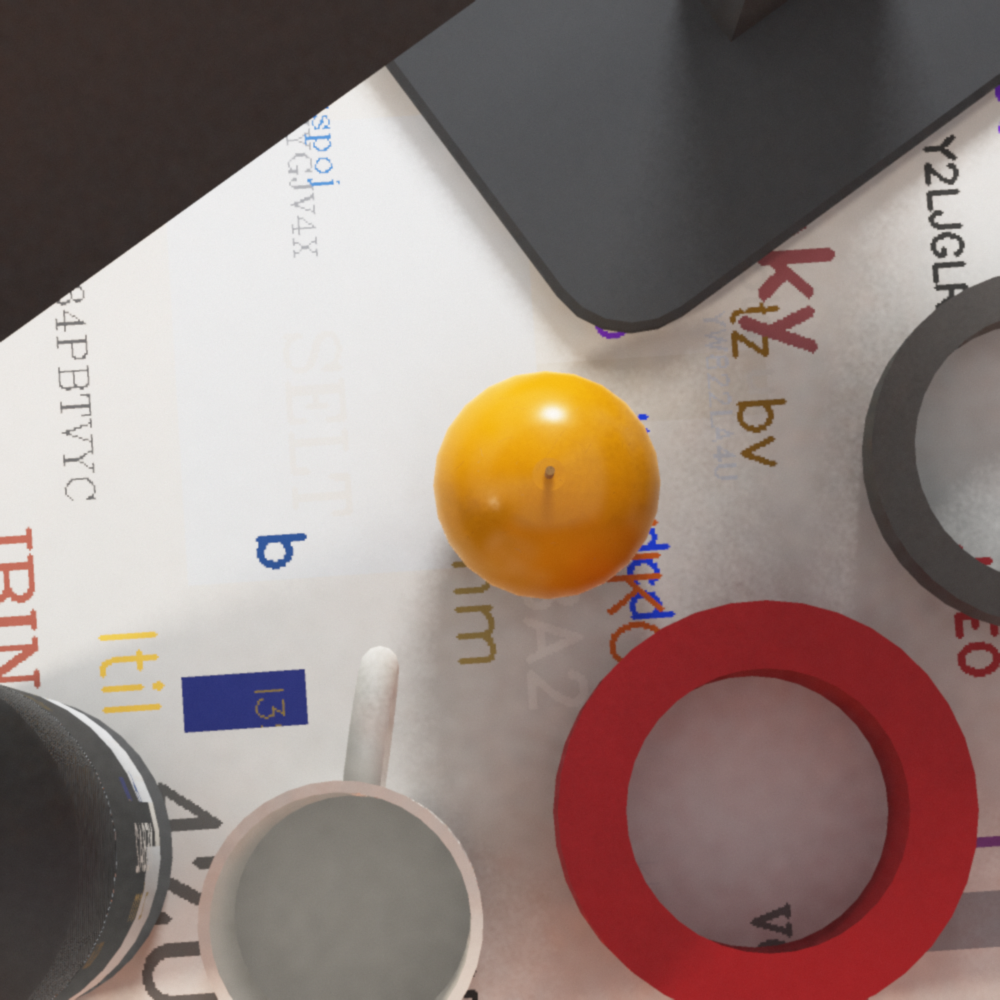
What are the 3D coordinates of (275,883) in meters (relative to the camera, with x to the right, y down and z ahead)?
(-0.063, 0.107, 0.949)

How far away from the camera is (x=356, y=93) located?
97.4cm

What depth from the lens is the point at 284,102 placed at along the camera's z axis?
79.4 cm

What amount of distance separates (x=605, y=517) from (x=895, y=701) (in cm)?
9.2

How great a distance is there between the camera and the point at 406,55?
0.965 m

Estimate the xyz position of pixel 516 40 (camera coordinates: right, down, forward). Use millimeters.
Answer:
(5, -131, 966)

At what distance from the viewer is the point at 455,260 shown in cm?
97.0

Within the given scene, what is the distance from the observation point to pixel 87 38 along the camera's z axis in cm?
63.7

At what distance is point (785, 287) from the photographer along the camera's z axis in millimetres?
970

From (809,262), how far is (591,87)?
80 mm

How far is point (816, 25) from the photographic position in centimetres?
96.8

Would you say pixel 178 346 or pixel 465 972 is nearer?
pixel 465 972

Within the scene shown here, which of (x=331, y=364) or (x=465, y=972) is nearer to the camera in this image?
(x=465, y=972)

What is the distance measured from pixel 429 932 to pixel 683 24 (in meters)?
0.267

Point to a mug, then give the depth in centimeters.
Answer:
(343, 883), 94.9 centimeters

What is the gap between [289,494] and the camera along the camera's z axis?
0.963m

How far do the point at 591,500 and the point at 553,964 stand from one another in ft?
0.451
